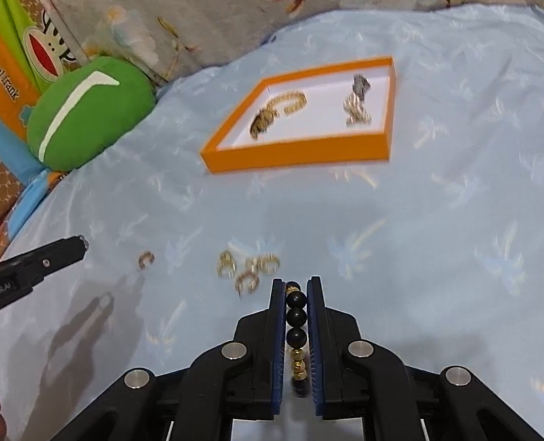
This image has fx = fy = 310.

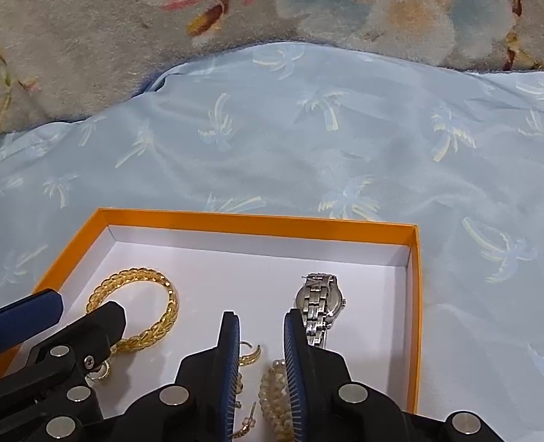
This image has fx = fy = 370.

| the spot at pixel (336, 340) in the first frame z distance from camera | 0.080 meters |
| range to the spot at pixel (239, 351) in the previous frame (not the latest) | 0.073 meters |
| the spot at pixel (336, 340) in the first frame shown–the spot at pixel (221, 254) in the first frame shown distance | 0.192 meters |
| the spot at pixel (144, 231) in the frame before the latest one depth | 0.335 meters |
